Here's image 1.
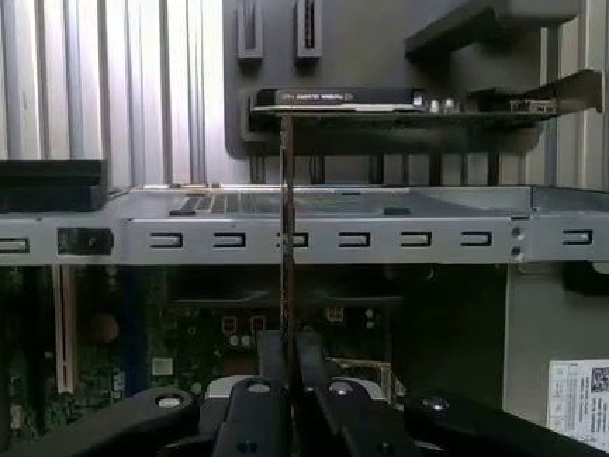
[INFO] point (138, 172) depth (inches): 13.7
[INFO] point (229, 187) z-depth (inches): 13.4
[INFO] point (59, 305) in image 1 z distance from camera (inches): 13.0
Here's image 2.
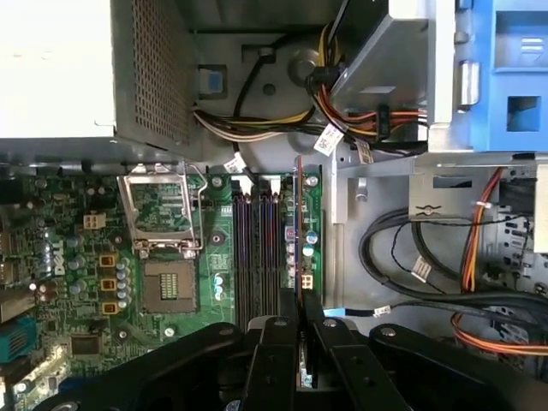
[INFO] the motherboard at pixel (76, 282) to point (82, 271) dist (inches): 0.4
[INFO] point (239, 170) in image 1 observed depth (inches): 14.1
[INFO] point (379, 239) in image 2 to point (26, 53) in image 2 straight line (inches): 9.9
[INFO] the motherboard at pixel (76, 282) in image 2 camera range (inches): 10.1
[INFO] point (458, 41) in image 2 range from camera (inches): 4.3
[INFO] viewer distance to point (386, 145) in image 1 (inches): 14.5
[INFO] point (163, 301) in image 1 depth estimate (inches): 13.9
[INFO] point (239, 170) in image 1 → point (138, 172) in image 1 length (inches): 2.6
